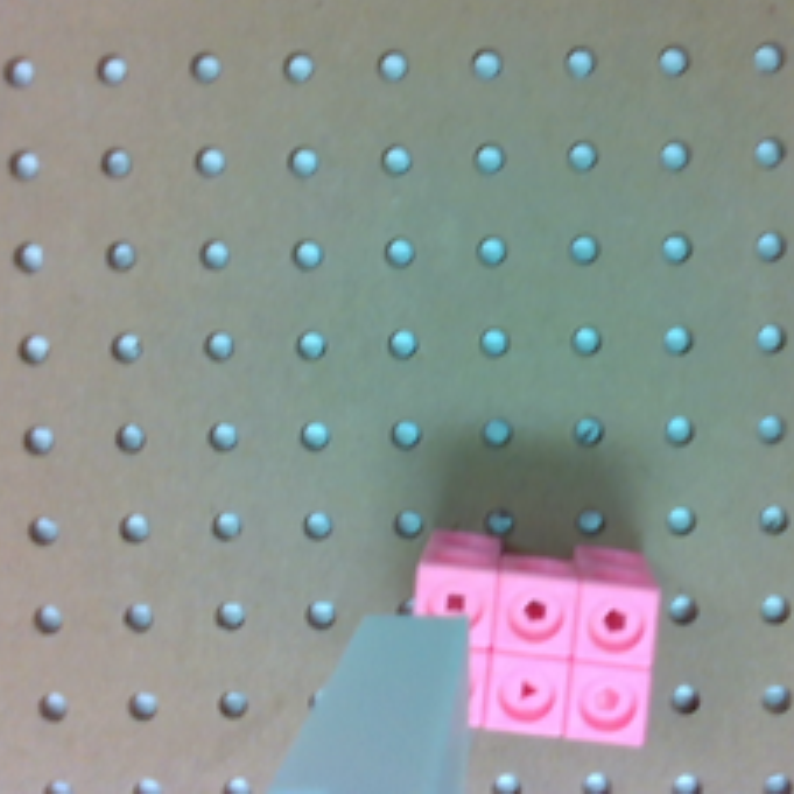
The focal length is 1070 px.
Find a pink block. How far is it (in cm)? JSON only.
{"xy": [526, 690], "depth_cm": 26.2}
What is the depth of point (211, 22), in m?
0.29
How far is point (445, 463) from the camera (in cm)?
29.7
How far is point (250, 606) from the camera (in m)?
0.30
